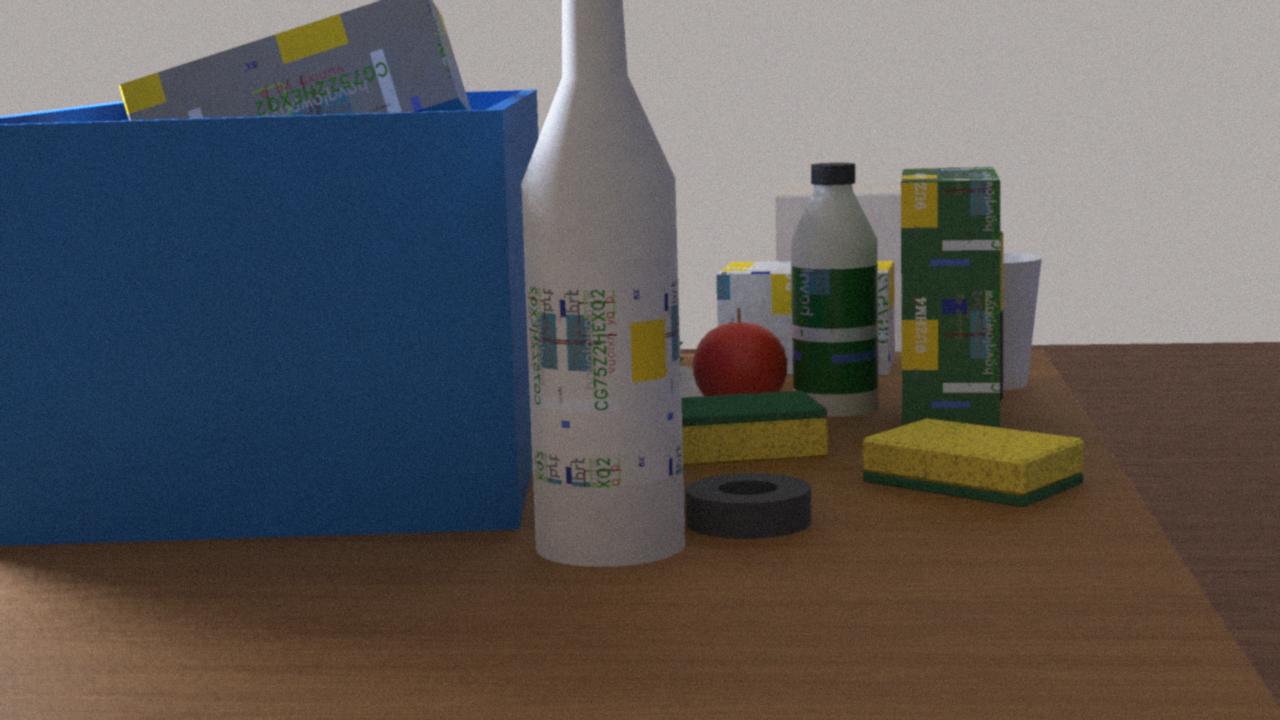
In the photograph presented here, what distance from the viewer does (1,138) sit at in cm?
95.4

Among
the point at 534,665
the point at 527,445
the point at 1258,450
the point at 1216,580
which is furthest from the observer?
the point at 1258,450

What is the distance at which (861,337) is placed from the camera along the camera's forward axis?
1259 millimetres

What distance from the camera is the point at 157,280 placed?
967 mm

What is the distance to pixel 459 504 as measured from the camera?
3.244 feet

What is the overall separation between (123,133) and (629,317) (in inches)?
11.01

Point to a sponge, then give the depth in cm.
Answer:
(974,461), 102.5 cm

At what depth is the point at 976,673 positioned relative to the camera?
0.752 m

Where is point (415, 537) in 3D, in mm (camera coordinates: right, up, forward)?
(-118, -93, 985)

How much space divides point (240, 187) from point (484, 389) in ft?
0.532

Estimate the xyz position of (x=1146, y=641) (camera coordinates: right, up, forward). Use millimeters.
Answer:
(212, -118, 784)

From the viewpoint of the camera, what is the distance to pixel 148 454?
0.983 m

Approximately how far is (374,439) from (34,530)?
18.6cm

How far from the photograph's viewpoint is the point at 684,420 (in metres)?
1.124

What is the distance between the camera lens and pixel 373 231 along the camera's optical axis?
0.964 m

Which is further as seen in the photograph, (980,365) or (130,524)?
(980,365)

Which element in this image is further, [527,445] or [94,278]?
[527,445]

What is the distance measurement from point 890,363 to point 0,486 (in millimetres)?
692

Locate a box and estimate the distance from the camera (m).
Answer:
(950,295), 1.133 m
